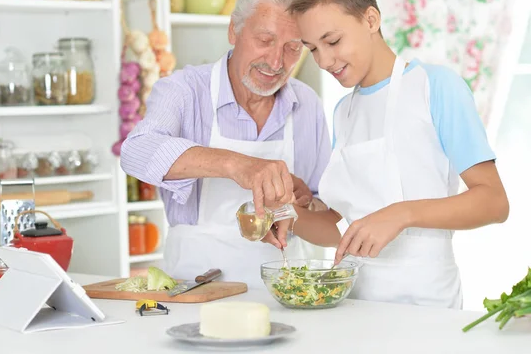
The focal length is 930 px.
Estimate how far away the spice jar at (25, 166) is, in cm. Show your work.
Opposite edges: (27, 152), (27, 178)
True size ≈ 10.2 cm
Apparent size = 178 - 152 = 26 px
Depth = focal length × true size / apparent size = 930 × 10.2 / 26 = 364.8 cm
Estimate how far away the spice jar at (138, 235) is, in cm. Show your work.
Opposite edges: (136, 214), (137, 255)
True size ≈ 17.2 cm
Apparent size = √((137 - 136)² + (255 - 214)²) = 41 px
Depth = focal length × true size / apparent size = 930 × 17.2 / 41 = 390.1 cm
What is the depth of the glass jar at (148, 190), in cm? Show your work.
Opposite edges: (142, 181), (142, 200)
True size ≈ 8.3 cm
Apparent size = 200 - 181 = 19 px
Depth = focal length × true size / apparent size = 930 × 8.3 / 19 = 406.3 cm
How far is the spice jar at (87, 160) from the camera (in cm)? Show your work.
Opposite edges: (77, 163), (98, 163)
True size ≈ 8.9 cm
Apparent size = 98 - 77 = 21 px
Depth = focal length × true size / apparent size = 930 × 8.9 / 21 = 394.1 cm
